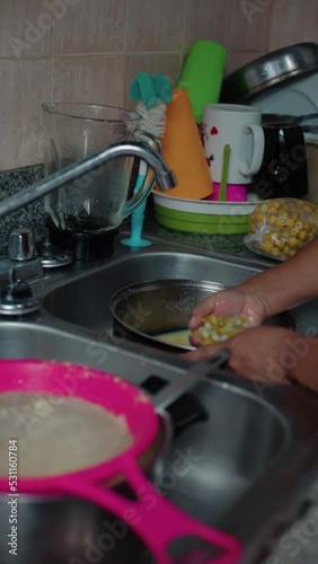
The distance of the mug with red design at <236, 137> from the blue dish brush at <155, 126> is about 0.13 meters.
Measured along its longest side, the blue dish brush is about 0.22 meters.
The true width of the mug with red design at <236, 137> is 0.08 meters.
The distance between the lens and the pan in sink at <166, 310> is 1.58 meters.
